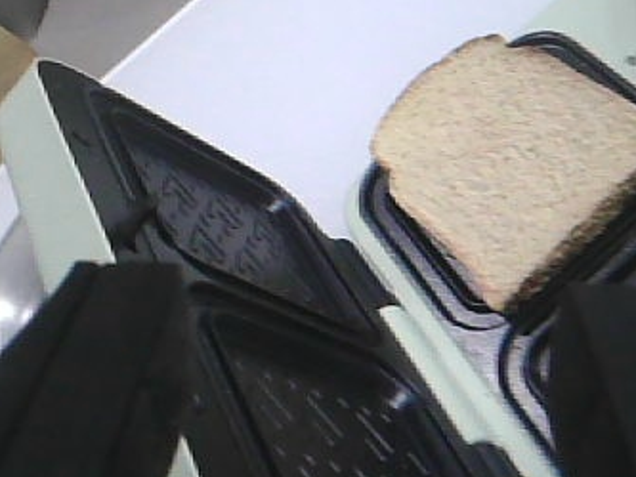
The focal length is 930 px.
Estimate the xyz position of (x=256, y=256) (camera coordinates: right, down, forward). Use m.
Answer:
(-0.023, 0.007, 0.366)

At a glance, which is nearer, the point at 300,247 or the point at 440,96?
the point at 300,247

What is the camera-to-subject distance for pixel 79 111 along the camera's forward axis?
335 mm

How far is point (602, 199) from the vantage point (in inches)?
15.19

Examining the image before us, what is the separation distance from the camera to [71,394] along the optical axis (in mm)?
91

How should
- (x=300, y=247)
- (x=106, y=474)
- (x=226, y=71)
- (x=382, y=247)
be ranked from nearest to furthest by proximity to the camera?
(x=106, y=474), (x=300, y=247), (x=382, y=247), (x=226, y=71)

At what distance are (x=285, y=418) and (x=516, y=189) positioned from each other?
17.8 cm

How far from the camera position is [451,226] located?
422 millimetres

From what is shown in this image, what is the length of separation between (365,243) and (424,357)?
0.266ft

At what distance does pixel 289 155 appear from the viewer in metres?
0.61

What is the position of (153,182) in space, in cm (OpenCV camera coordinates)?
(-6.1, -2.1, 35.2)

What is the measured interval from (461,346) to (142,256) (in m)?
0.17

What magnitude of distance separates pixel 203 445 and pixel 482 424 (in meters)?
0.17

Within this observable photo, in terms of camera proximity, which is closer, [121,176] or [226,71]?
[121,176]

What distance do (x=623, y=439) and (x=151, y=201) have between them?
244 mm

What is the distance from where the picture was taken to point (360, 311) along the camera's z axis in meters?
0.40

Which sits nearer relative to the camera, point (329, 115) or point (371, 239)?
point (371, 239)

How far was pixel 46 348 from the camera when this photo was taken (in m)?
0.10

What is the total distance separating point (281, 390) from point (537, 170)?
0.18 meters

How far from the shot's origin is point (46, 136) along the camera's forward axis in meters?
0.32

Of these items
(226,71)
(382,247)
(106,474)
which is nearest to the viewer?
(106,474)

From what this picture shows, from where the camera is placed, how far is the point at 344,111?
597 millimetres

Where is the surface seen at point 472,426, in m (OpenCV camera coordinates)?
(0.060, 0.072, 0.371)
